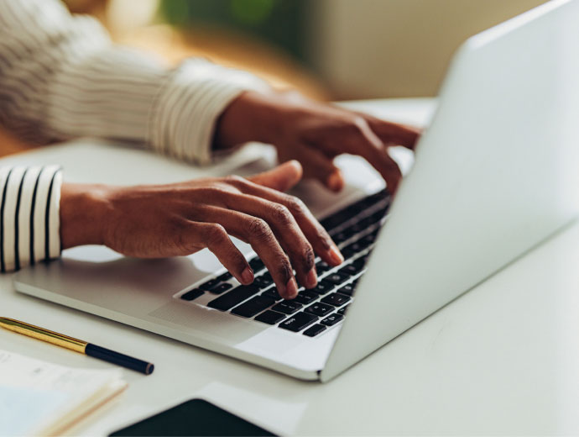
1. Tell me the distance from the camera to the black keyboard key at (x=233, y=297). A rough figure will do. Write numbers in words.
Seven hundred one millimetres.
